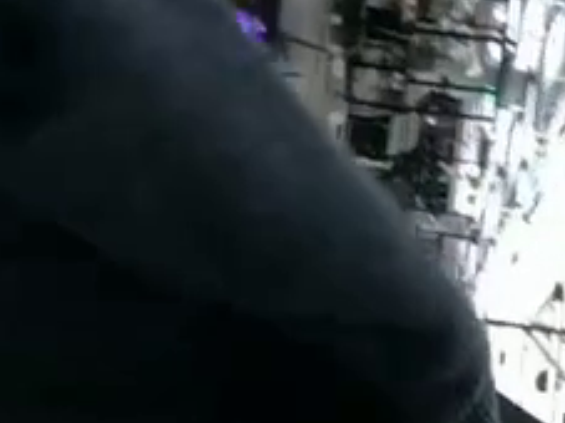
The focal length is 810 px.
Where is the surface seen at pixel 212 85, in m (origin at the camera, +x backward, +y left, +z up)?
(-0.075, 0.006, 0.011)

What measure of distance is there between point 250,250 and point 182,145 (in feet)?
0.037

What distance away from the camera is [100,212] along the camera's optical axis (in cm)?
7.7

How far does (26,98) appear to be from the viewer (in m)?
0.075

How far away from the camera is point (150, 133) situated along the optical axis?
0.075 meters

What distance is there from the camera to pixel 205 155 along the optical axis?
75 millimetres

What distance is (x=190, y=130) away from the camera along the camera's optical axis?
2.95 inches

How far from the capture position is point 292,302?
0.248 feet

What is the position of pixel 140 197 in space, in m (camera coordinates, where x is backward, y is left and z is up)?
(-0.076, 0.013, 0.001)

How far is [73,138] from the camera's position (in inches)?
2.98

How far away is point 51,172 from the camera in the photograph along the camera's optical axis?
0.077 m

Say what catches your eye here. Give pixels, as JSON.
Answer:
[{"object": "cloth", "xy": [38, 197]}]
